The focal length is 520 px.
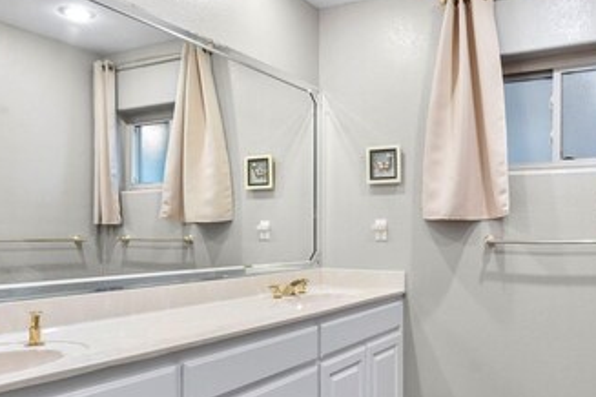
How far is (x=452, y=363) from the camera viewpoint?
8.42ft

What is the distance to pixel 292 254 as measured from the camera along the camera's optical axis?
2920 mm

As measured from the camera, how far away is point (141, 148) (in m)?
2.25

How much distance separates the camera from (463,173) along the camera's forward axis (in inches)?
98.5

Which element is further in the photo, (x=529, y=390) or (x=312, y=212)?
(x=312, y=212)

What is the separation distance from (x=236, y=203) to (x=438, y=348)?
4.20ft

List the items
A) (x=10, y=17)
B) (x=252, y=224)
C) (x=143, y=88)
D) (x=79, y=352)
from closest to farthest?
(x=79, y=352) → (x=10, y=17) → (x=143, y=88) → (x=252, y=224)

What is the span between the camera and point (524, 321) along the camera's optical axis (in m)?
2.38

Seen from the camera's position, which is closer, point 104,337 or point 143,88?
point 104,337

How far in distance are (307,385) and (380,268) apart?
1021 mm

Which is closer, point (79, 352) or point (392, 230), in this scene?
point (79, 352)

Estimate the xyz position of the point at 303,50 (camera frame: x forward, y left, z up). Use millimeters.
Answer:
(3074, -57, 826)

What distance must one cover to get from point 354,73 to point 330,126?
0.33m

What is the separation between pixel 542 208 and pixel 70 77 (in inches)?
79.9

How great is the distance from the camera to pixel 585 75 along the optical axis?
7.93 ft

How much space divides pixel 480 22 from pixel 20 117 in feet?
6.51

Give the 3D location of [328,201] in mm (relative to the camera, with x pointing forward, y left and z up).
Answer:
(3082, -199, -23)

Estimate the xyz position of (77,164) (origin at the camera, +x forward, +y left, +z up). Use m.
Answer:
(2.03, 0.76, 0.11)

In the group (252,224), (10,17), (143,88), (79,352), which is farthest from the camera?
(252,224)

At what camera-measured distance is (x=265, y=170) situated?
111 inches

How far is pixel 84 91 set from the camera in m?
2.06

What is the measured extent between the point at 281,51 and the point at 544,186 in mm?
1536

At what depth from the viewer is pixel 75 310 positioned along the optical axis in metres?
1.91
